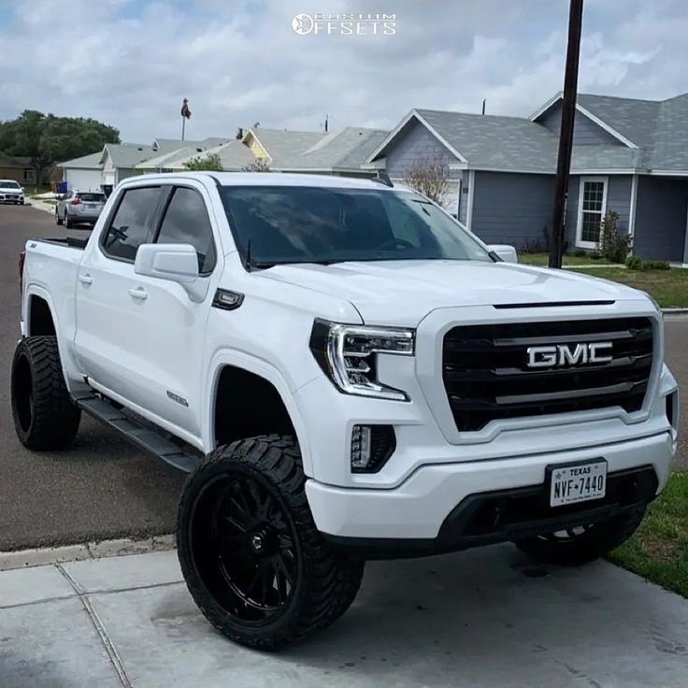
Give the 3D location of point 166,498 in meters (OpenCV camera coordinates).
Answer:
(-1.12, 0.98, 6.17)

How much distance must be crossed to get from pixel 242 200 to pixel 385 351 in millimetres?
1823

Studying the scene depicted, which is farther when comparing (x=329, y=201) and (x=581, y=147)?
(x=581, y=147)

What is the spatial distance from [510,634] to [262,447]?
56.6 inches

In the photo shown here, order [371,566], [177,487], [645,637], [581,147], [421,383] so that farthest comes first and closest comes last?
[581,147] → [177,487] → [371,566] → [645,637] → [421,383]

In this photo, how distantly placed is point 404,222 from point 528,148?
26.5 meters

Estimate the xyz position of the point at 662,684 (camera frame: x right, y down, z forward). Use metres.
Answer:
(1.28, 1.37, 3.93)

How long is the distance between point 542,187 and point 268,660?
90.8ft

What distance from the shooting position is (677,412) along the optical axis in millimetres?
4531

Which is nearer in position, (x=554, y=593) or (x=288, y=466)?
(x=288, y=466)

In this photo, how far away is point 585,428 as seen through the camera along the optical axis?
397cm

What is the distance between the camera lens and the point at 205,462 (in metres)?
4.15

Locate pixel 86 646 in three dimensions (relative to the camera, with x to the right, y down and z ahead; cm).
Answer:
(-107, 126, 408)

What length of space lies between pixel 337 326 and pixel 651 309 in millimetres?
1427

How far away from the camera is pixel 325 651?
411 centimetres

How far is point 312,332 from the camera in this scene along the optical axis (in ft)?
12.3

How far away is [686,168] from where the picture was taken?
2594cm

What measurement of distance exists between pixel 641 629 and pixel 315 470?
184 centimetres

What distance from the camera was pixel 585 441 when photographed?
12.8ft

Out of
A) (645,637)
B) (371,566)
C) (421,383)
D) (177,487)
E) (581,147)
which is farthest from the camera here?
(581,147)

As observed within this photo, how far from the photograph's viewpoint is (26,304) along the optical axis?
7.31 metres

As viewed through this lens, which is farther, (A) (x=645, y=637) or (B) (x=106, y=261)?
(B) (x=106, y=261)

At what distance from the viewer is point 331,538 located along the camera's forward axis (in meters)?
3.65
